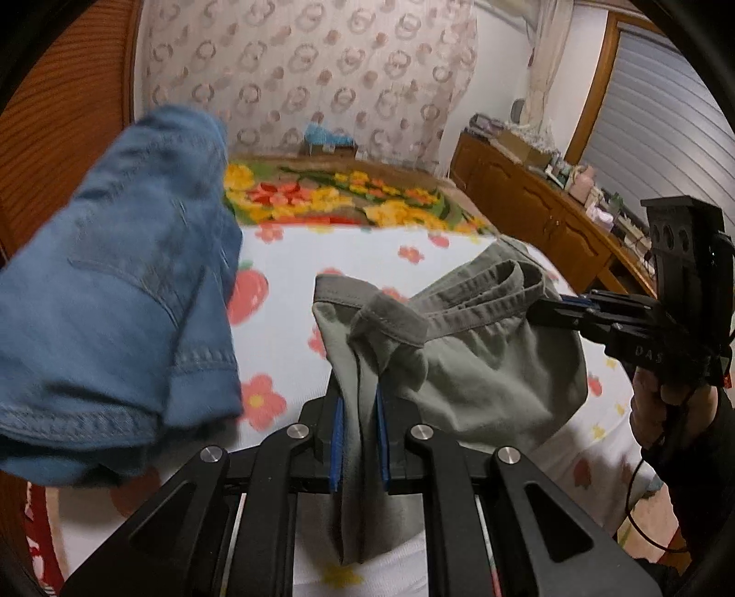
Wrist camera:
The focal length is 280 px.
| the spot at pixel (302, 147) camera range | 165.1 cm. |
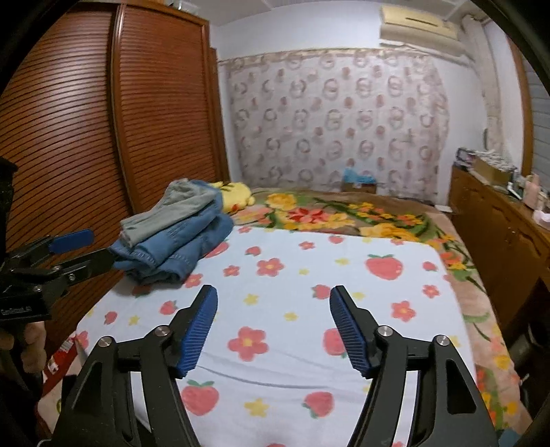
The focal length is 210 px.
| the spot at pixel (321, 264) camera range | 42.0 cm. |
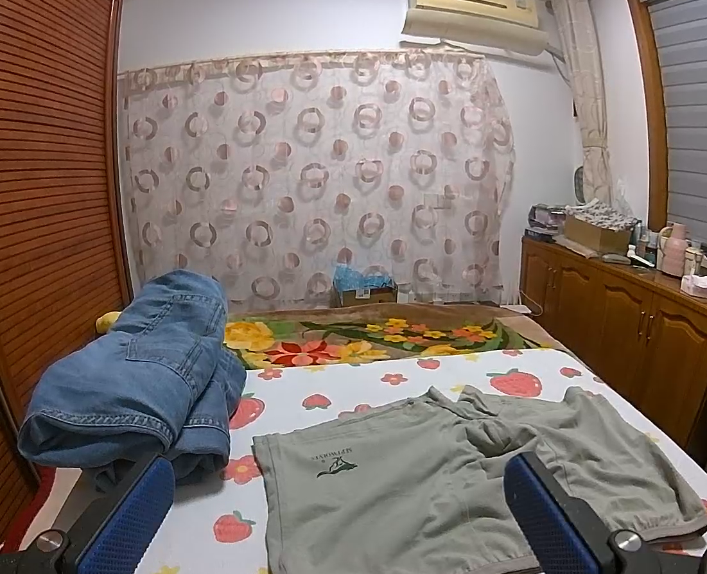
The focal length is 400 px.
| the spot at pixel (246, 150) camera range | 201.9 cm. |
